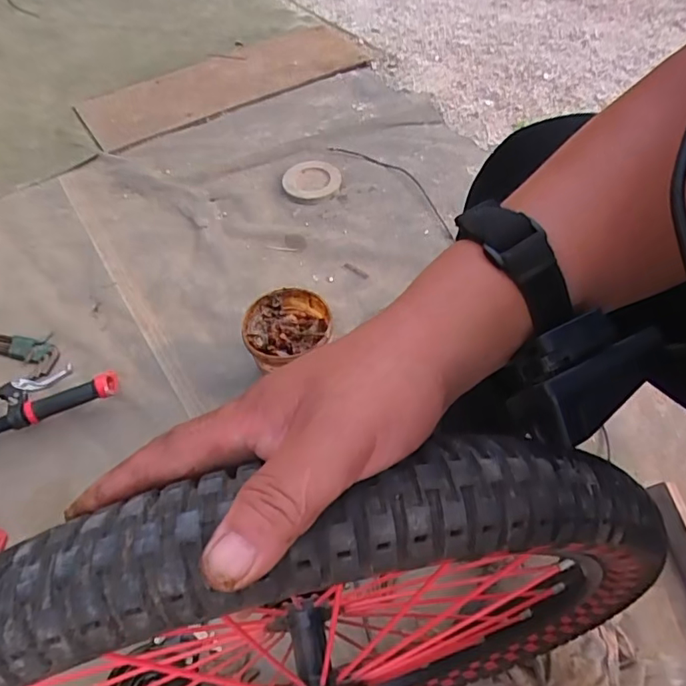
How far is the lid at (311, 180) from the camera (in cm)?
111.3
